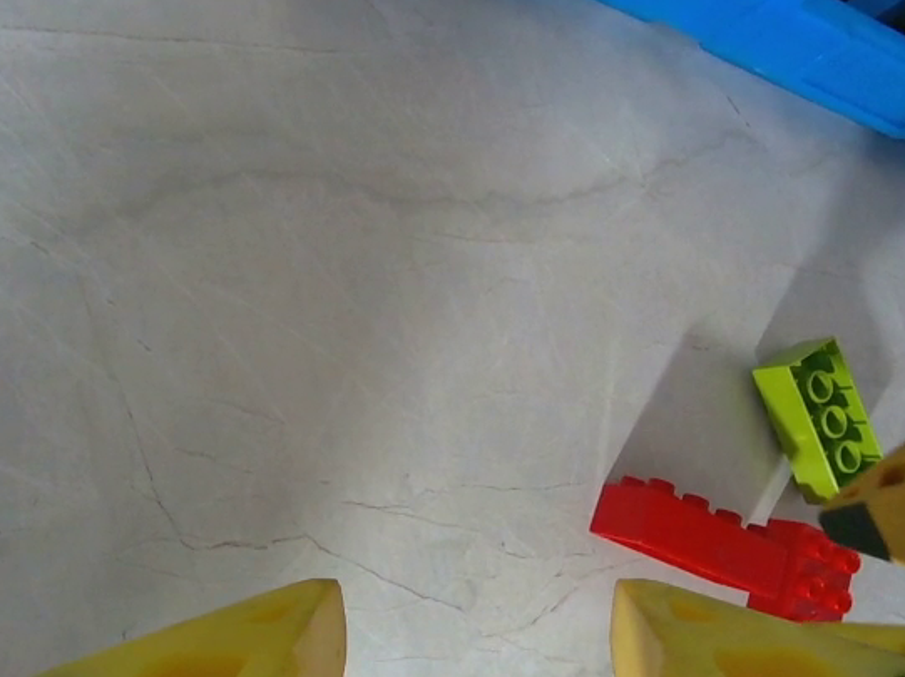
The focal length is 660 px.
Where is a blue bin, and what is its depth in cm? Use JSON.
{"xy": [766, 19], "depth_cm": 23.8}
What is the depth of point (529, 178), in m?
0.251
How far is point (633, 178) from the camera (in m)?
0.270
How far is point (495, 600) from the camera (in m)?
0.228
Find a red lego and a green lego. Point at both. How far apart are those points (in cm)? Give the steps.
Red lego: pixel (795, 575), depth ≈ 25.5 cm
Green lego: pixel (818, 415), depth ≈ 26.8 cm
Offset in the image plane ≈ 6.4 cm
Depth offset = 26.8 - 25.5 = 1.3 cm
Distance = sqrt(offset in the image plane^2 + depth offset^2) = sqrt(6.4^2 + 1.3^2) = 6.5 cm
